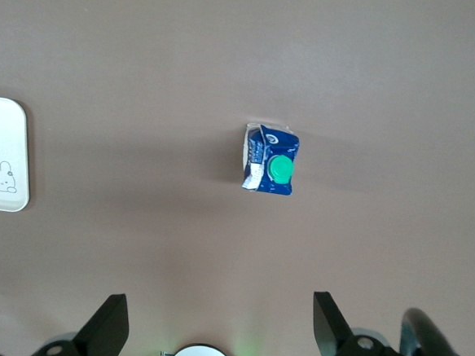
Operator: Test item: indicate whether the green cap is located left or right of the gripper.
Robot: Right!
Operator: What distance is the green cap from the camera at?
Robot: I'd estimate 39.4 cm.
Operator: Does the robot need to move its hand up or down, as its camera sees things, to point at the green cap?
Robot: I'd say up.
